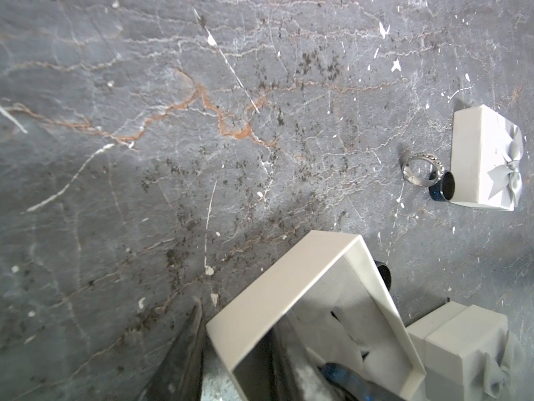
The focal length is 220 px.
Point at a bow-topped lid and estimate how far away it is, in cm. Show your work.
Pixel: (487, 159)
Opposite edges: (483, 208), (491, 109)
Size in the image = √((491 − 483)² + (208 − 109)²) = 99 px
Real size ≈ 7.3 cm
Depth = focal length × real size / size in the image = 220 × 7.3 / 99 = 16.2 cm
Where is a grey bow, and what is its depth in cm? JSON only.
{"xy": [495, 376], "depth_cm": 13.6}
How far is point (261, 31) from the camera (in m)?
0.11
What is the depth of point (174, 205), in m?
0.09
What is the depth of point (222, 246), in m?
0.10
